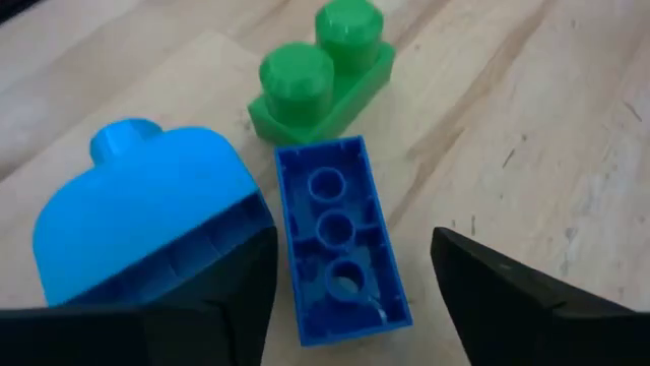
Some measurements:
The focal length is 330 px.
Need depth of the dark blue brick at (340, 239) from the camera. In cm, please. about 10 centimeters
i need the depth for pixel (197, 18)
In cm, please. about 18 centimeters
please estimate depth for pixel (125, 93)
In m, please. about 0.16 meters
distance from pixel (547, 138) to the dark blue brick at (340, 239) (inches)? about 4 inches
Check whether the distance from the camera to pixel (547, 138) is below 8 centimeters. no
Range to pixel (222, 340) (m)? about 0.06 meters
